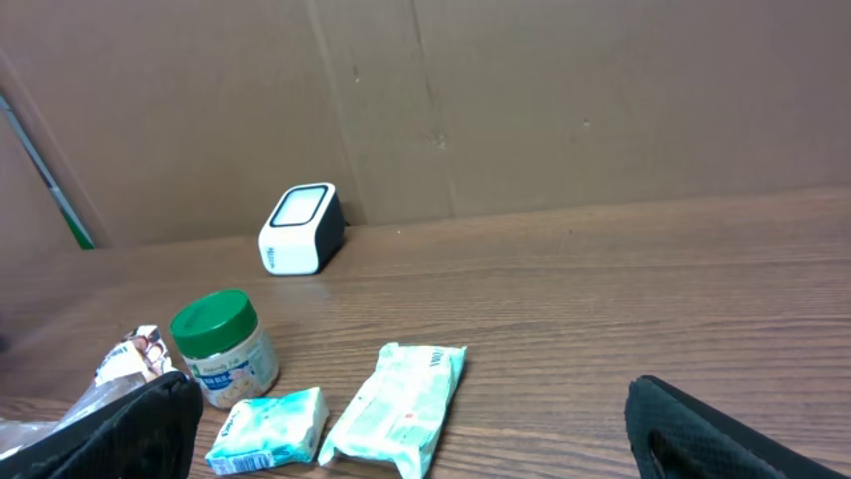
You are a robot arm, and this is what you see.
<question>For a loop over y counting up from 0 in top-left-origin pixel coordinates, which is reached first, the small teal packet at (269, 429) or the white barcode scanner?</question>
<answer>the white barcode scanner</answer>
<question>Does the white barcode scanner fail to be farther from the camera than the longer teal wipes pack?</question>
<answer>no</answer>
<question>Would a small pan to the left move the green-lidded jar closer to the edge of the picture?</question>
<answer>no</answer>
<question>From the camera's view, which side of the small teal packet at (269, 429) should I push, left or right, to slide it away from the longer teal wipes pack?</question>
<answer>right</answer>
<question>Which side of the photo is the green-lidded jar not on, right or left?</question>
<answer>right</answer>
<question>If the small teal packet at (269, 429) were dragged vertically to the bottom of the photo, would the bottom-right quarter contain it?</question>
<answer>no</answer>
